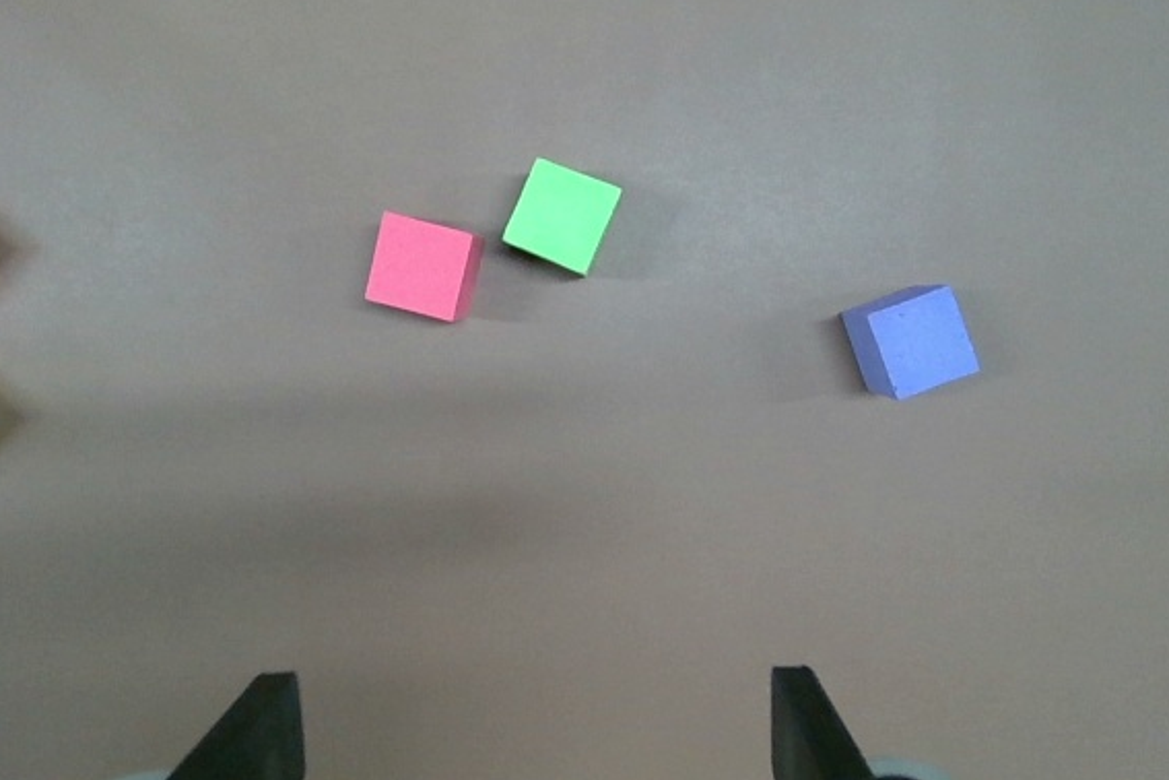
Input: Poking the purple block at 910,339 so it drifts toward the deep pink block at 425,263: left or right side, as the camera sees it?
Output: Right
Input: One person says the purple block at 910,339 is left of the green block at 561,211 in the camera view; another says right. Which word did the correct person use: left or right?
Output: Right
